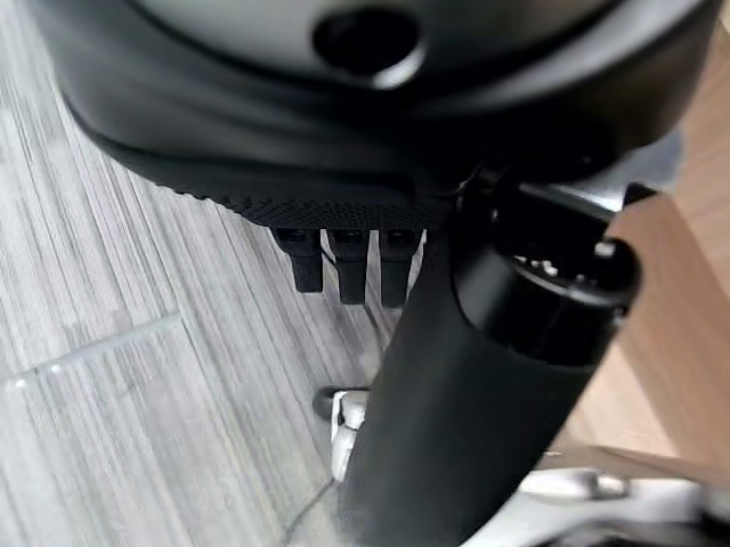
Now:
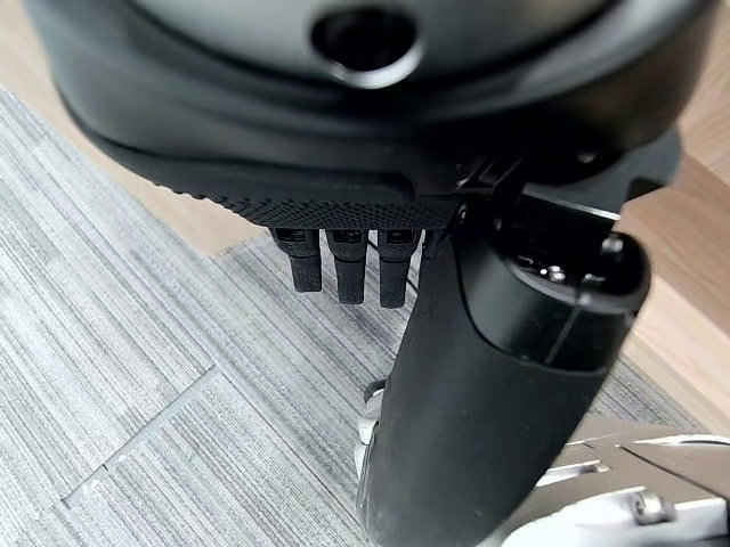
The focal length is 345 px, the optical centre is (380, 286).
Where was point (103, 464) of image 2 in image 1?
[34, 367]
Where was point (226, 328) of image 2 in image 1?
[203, 279]
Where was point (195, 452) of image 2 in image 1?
[128, 390]
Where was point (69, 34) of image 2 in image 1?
on the gripper
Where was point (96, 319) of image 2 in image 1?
[77, 221]
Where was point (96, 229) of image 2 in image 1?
hidden
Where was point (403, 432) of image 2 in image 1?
on the gripper
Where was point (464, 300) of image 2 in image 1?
on the gripper
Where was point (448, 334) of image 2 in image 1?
on the gripper
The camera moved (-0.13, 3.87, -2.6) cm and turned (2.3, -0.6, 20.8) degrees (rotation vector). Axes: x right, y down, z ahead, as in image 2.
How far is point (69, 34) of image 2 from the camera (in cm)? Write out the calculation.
Same point in image 1: it moves with the camera, so can't triangulate
Estimated depth ≈ 4.2 cm
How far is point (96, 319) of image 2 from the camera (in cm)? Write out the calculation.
Same point in image 1: (77, 221)
Lens distortion: small
Corrected for the turn = (77, 221) rotated by (-2.3, 0.6, -20.8) degrees = (83, 345)
Disparity in y = 345 - 319 = 26 px
Pixels from centre = 345 - 286 = 59 px
Depth = (focal length × move down - pixels from centre × move ahead) / disparity = (345 × 3.87 - 59 × (-2.6)) / 26 = (1335.15 - (-153.4)) / 26 = 1488.55 / 26 = 57.3 cm
